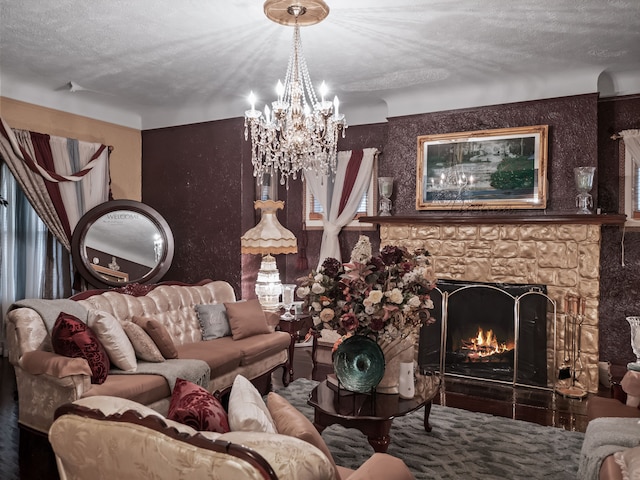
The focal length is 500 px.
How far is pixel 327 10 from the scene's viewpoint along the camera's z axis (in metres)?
3.09

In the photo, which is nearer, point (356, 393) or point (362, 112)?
point (356, 393)

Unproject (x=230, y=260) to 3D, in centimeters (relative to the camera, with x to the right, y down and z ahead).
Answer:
(-105, 24, 584)

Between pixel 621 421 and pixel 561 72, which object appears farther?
pixel 561 72

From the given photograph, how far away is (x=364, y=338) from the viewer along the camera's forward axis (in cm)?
277

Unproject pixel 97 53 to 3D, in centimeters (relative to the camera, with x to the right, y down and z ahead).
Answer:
(-185, -155, 413)

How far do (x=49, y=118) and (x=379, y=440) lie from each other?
484 cm

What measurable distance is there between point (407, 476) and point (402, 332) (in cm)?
109

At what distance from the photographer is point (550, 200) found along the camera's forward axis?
4.62 m

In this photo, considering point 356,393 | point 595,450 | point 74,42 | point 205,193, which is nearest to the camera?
point 595,450

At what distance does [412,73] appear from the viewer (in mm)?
4609

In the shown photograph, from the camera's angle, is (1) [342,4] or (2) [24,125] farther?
(2) [24,125]

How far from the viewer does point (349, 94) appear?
17.5 ft

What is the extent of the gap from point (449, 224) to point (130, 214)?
340cm

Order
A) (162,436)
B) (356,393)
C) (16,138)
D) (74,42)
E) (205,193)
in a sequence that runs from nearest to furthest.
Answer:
(162,436) < (356,393) < (74,42) < (16,138) < (205,193)

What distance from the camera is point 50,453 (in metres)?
3.00

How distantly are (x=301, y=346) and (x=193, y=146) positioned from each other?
9.08 ft

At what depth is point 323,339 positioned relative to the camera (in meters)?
5.96

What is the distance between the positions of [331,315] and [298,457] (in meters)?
1.49

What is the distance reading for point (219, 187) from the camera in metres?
5.88

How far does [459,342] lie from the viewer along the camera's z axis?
489 centimetres

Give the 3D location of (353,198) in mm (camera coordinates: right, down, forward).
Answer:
(404, -501, 5988)

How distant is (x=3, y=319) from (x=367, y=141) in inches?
173
